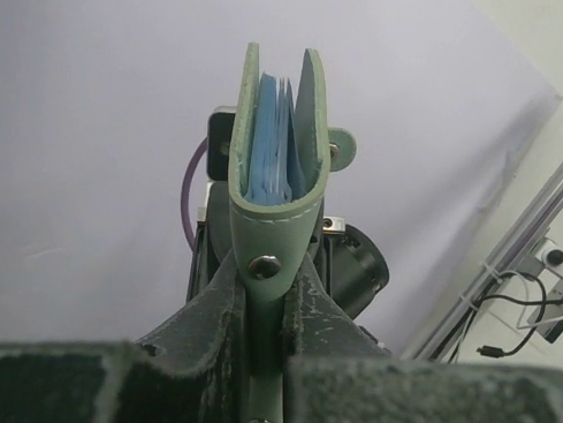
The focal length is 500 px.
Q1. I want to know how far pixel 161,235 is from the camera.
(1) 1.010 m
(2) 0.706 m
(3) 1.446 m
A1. (2)

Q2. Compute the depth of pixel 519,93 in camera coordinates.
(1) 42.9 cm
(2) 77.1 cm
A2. (2)

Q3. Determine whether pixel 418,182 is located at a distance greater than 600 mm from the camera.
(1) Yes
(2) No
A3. (1)

